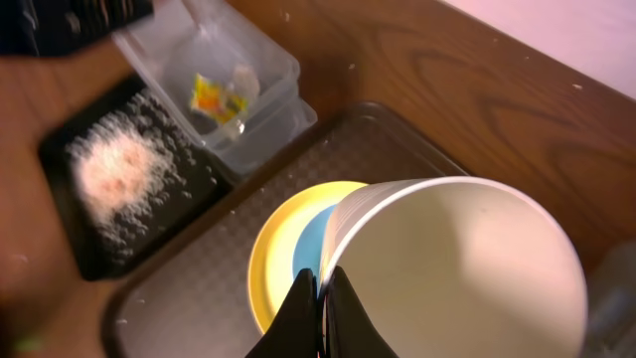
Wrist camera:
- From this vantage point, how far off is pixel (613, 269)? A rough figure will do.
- 282 mm
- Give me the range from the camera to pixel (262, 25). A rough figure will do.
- 525 mm
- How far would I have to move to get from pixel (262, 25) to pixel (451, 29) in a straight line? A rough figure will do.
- 290 mm
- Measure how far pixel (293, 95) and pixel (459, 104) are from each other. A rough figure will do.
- 201 mm
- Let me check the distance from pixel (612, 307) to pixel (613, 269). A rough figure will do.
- 34 mm
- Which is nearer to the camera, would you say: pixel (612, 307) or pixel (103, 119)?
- pixel (612, 307)
